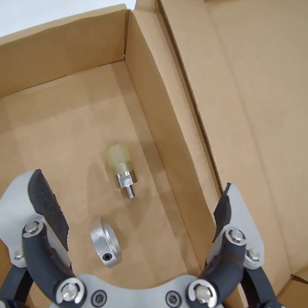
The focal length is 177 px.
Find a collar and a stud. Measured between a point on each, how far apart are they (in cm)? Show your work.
Collar: at (105, 240), depth: about 15.8 cm
Stud: at (121, 170), depth: about 18.6 cm
Offset in the image plane: about 6.6 cm
Depth offset = 18.6 - 15.8 = 2.8 cm
Total distance = sqrt(offset in the image plane^2 + depth offset^2) = sqrt(6.6^2 + 2.8^2) = 7.2 cm
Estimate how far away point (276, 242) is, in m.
0.164
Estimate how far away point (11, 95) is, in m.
0.199
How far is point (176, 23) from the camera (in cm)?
15.2
